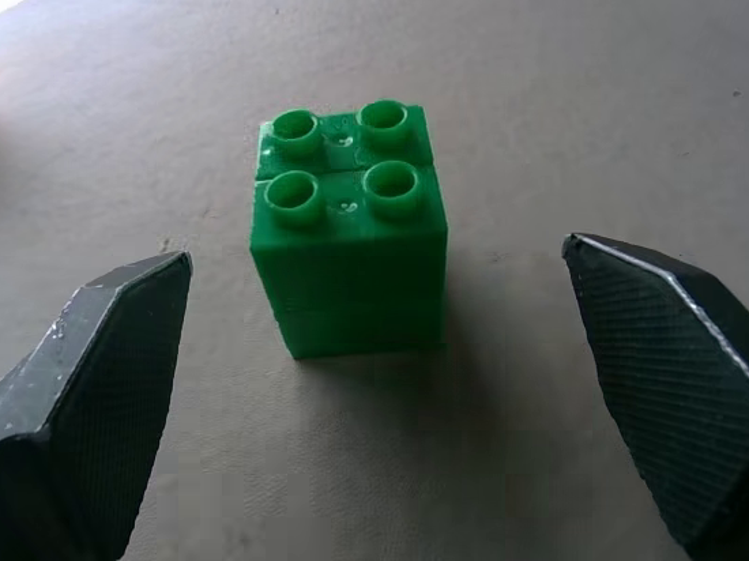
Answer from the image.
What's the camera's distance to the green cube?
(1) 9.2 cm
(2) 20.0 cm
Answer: (1) 9.2 cm
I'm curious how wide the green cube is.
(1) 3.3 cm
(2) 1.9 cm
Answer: (1) 3.3 cm
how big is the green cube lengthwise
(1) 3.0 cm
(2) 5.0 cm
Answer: (2) 5.0 cm
